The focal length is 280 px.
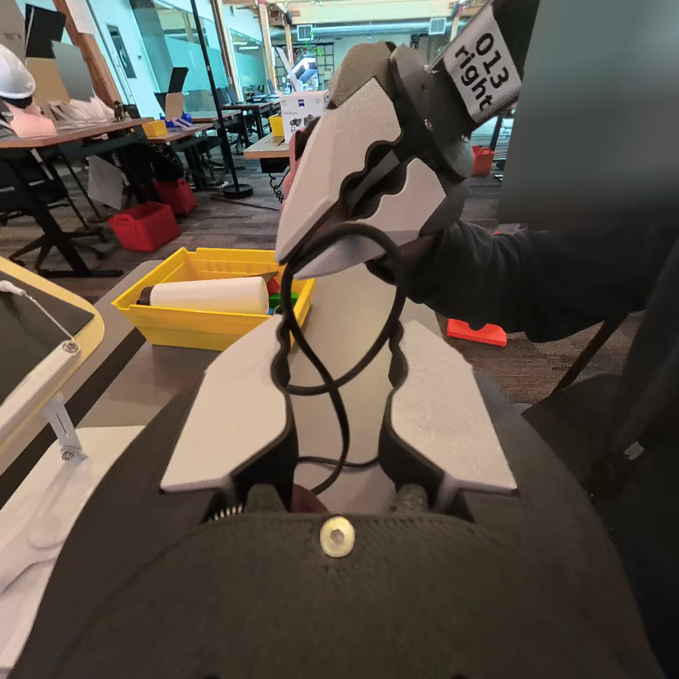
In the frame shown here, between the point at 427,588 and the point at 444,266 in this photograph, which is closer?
the point at 427,588

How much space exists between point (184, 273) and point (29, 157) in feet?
9.091

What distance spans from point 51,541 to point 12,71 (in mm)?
2278

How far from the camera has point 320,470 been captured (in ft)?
1.176

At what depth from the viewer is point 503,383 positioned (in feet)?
4.309

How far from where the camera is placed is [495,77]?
14.9 cm

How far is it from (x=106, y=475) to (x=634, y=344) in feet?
1.282

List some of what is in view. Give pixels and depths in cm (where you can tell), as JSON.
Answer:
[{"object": "yellow bin", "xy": [205, 330], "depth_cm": 47.9}, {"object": "white bottle", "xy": [209, 293], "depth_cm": 48.7}, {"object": "yellow-framed screen", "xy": [36, 342], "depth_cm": 27.4}, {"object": "grey table", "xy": [154, 367], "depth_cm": 49.7}, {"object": "thin black cable", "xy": [332, 385]}]

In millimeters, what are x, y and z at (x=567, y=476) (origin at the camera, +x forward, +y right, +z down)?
(62, 50, 30)

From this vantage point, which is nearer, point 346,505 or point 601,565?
point 601,565

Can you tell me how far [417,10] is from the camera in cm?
492.3

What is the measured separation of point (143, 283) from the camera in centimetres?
51.9

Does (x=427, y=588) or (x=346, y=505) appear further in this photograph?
(x=346, y=505)

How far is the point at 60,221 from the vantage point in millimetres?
3105

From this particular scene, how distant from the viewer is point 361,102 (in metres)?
0.119

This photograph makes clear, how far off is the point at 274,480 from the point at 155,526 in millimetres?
26

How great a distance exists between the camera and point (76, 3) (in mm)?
2843

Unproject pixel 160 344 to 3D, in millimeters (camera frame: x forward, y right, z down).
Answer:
(537, -338, 10)
